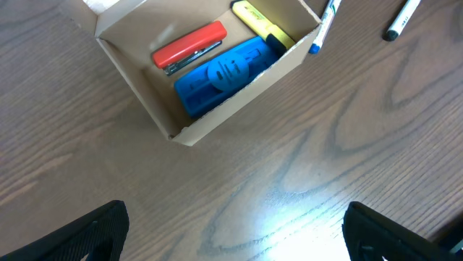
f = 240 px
Prompt: Is the blue magnetic whiteboard duster positioned to the left or right of the gripper in this frame?
Response: Left.

Prompt: Tool tip moves 6 inches along its heading. Still short of the black-capped white marker afterwards? Write 1 for yes and 0 for no.
Response: 1

Prompt: How far left/right must the TCP travel to sit in line with the red stapler?
Response: Left by 2.2 inches.

Prompt: wrist view, how much up or down to line the jaws with the red stapler?
Response: Up by 1.4 inches.

